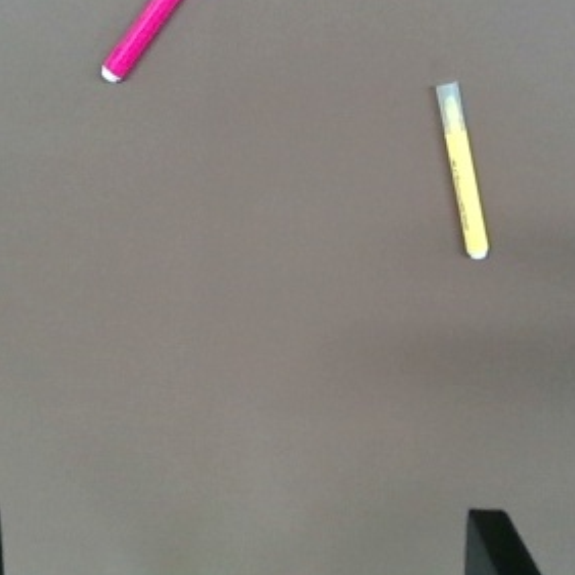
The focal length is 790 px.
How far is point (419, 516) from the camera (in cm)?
66.9
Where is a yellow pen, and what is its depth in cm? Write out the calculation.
Position in the image: (449, 96)
Endpoints: (446, 85), (479, 257)
Apparent span = √((479 − 446)² + (257 − 85)²) = 175 px
Actual span ≈ 13.0 cm
Depth = focal length × actual span ÷ apparent span = 790 × 13.0 ÷ 175 = 58.7 cm
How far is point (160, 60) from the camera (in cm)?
56.0
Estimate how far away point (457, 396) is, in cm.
63.7
